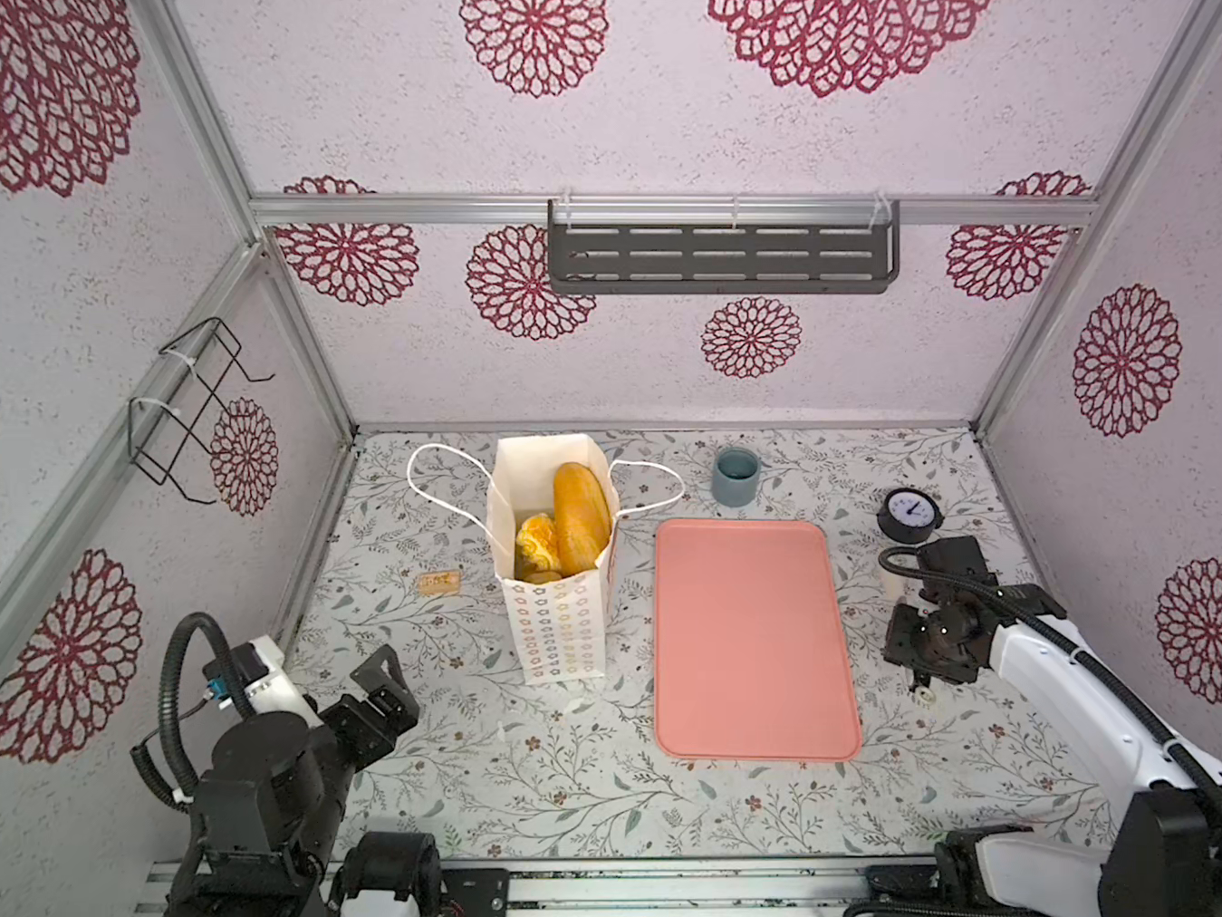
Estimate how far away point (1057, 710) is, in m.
0.528
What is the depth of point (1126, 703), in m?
0.490
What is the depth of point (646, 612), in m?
0.996
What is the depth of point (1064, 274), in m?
1.020
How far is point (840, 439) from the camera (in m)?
1.233
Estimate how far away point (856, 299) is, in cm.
109.5
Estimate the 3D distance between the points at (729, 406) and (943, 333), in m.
0.383
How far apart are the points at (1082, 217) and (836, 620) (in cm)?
67.1
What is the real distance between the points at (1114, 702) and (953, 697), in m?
0.442
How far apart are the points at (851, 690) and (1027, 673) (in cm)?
36.7
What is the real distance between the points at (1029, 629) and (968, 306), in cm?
70.7
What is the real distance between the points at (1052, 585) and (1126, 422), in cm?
28.7
